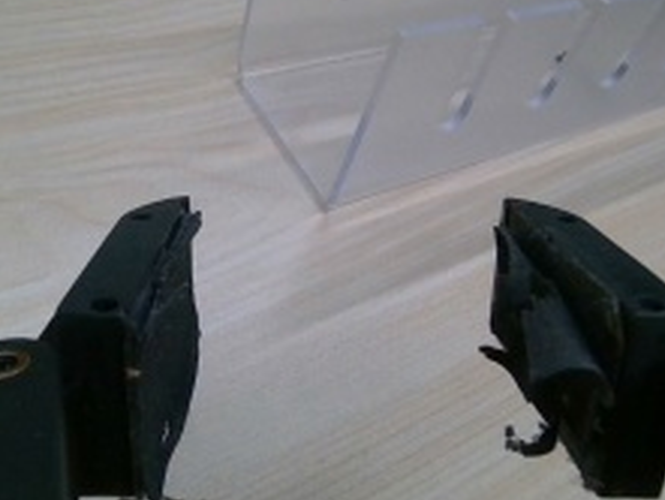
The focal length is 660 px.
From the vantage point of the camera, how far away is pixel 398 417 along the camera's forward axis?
0.174 metres

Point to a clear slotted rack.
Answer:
(540, 37)

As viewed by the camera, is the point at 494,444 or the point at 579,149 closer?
the point at 494,444

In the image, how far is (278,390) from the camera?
0.556ft

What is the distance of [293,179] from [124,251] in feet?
0.435

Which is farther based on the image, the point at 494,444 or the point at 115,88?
the point at 115,88

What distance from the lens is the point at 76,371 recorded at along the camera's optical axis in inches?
2.78

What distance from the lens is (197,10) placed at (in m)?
0.253

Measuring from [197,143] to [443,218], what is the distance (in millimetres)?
86

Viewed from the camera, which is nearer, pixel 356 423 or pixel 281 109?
pixel 356 423

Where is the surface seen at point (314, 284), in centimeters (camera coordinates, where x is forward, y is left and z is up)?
(19.1, 0.6, -1.0)

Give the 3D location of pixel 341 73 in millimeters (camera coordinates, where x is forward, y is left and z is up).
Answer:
(251, -3, 68)

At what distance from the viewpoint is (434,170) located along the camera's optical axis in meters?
0.227

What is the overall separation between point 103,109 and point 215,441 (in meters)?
0.115

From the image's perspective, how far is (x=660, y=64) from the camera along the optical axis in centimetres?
25.4

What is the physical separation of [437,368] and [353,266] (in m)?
0.039

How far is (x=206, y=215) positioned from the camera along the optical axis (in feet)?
0.641

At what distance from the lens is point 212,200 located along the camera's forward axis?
200 mm
